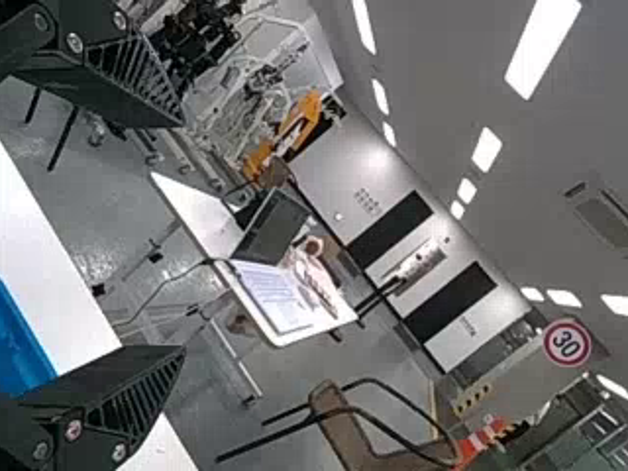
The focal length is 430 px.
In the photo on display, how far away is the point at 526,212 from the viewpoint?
562.4cm

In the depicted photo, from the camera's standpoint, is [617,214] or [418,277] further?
[418,277]

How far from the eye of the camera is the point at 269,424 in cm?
225.7

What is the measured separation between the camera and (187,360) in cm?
205.7

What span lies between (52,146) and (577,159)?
3908mm

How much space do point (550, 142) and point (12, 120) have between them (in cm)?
400.0

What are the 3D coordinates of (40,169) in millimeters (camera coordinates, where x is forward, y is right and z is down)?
(2157, -1346, -325)

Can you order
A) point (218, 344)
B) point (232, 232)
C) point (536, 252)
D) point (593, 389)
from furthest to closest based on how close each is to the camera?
point (593, 389) > point (536, 252) > point (218, 344) > point (232, 232)

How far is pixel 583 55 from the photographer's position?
2598 mm

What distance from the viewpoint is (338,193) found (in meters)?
9.718

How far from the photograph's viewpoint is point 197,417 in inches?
71.53

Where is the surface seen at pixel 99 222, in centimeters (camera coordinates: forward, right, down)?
(227.7, -111.9, -6.7)

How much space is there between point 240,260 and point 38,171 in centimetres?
151.8

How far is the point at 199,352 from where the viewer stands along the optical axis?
7.220 feet

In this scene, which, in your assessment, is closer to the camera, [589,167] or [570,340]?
[589,167]

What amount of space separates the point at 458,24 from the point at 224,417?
3640 millimetres

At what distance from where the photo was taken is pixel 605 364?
7.576 metres

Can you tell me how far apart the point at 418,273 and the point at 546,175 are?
227.18 inches

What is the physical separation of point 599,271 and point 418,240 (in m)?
5.060

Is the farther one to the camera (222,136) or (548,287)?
(548,287)

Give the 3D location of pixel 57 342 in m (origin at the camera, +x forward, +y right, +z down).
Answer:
(0.426, -0.249, 0.104)

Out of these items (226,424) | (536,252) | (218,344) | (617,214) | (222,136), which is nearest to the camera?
(226,424)

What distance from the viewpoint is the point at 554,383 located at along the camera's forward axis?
23.176 ft
